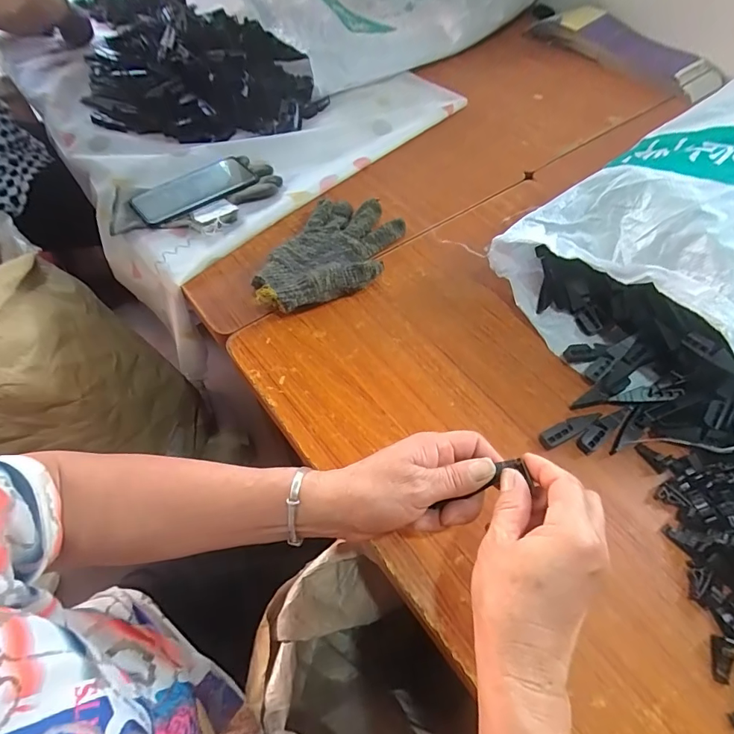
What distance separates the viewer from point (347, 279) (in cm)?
49.2

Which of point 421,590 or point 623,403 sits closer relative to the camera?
point 421,590

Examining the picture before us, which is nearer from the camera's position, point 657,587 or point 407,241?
point 657,587

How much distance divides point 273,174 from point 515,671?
62.4 cm

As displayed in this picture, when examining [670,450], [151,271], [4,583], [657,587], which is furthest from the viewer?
[151,271]

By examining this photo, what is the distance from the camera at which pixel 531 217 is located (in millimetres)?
478

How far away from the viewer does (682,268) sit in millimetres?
392

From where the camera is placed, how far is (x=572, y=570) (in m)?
0.243

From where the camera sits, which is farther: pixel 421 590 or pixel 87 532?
pixel 421 590

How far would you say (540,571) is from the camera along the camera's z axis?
24.3cm

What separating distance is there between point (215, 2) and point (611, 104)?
0.783 meters

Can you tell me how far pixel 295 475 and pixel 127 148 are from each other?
2.033ft

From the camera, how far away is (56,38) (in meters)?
0.852

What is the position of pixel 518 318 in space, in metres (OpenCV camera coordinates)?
(0.172, -0.056, 0.501)

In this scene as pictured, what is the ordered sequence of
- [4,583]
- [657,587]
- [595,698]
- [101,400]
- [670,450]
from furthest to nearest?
[101,400], [670,450], [657,587], [595,698], [4,583]

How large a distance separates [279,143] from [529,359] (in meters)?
0.480

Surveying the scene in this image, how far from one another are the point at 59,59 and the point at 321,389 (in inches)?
34.01

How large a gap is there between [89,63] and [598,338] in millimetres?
938

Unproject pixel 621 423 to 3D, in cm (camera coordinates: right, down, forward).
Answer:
(24.4, 5.4, 42.1)

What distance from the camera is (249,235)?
0.559 meters

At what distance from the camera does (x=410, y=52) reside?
80.6 centimetres

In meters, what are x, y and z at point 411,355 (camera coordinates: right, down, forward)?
(0.048, -0.012, 0.472)

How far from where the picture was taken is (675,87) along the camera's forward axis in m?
0.783
